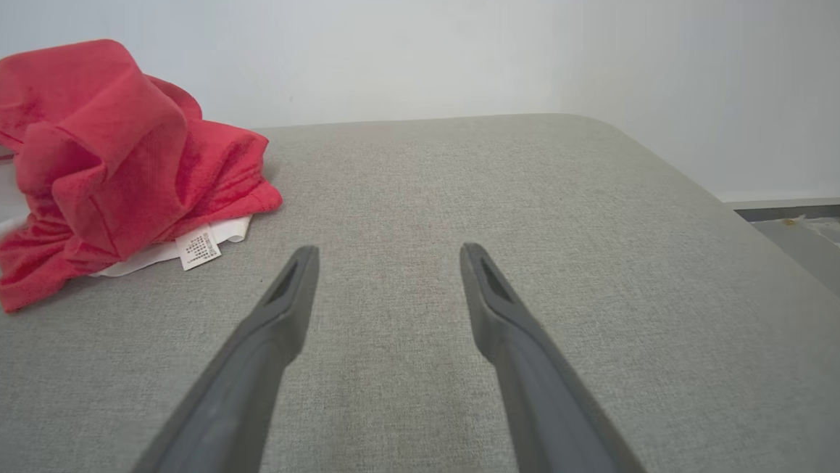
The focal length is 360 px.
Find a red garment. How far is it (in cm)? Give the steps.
Pixel: (135, 172)
Edges: (65, 45), (143, 247)
Size in the image = √((143 − 65)² + (247 − 45)²) = 217 px
Actual size ≈ 12.7 cm
Distance = focal length × actual size ÷ size in the image = 360 × 12.7 ÷ 217 = 21.1 cm
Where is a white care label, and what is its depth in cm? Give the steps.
Pixel: (196, 244)
Edges: (180, 254), (215, 239)
Size in the image = √((215 − 180)² + (254 − 239)²) = 38 px
Actual size ≈ 2.6 cm
Distance = focal length × actual size ÷ size in the image = 360 × 2.6 ÷ 38 = 24.6 cm
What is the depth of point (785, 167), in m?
0.751
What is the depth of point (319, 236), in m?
0.272
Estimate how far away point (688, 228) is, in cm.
28.4
